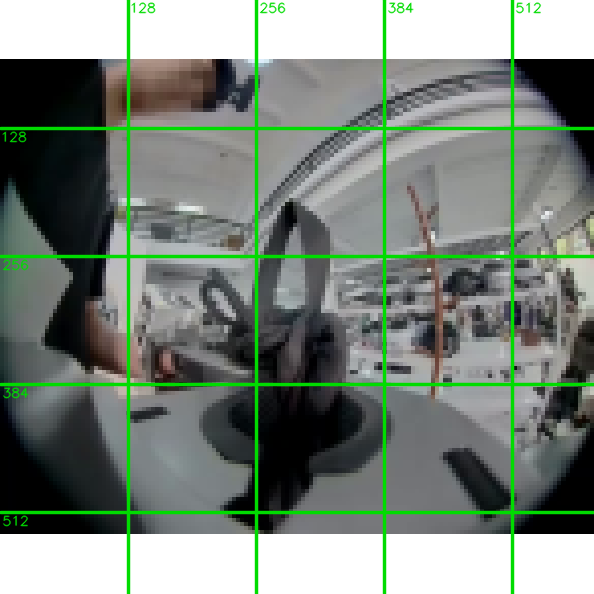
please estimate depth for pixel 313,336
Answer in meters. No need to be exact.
0.1
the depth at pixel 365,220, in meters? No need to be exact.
2.4
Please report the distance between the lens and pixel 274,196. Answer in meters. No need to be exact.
3.0
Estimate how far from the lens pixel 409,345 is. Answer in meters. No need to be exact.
1.0
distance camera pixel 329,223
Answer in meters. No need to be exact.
2.5
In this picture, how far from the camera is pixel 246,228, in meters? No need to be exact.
4.3
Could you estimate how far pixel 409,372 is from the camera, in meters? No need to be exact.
1.4
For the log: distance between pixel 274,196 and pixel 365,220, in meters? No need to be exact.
2.2
